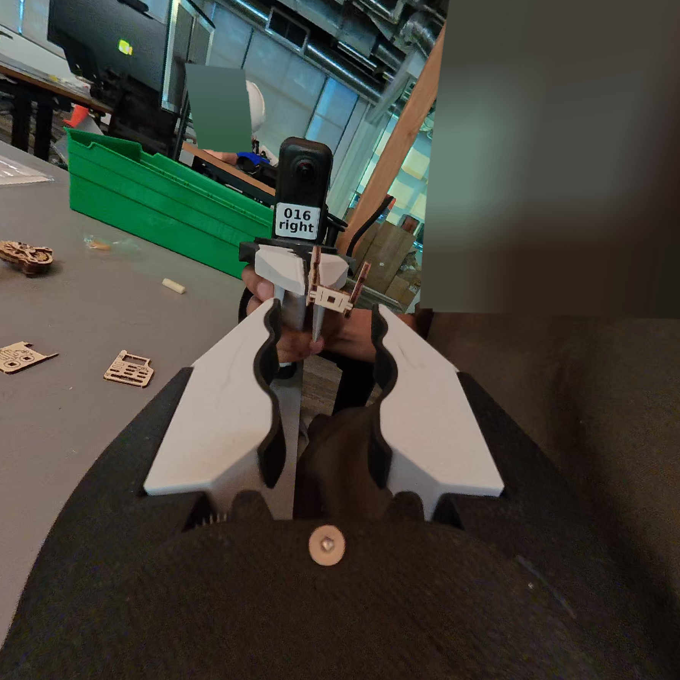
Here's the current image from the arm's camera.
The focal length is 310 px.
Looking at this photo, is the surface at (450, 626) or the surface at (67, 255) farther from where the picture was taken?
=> The surface at (67, 255)
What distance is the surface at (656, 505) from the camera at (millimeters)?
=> 126 millimetres
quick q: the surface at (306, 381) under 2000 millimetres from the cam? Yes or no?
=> Yes
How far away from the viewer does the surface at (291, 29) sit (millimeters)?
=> 4800 millimetres
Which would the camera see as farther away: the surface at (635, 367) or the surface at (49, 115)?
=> The surface at (49, 115)
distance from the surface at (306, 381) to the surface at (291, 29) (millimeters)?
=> 6438 millimetres
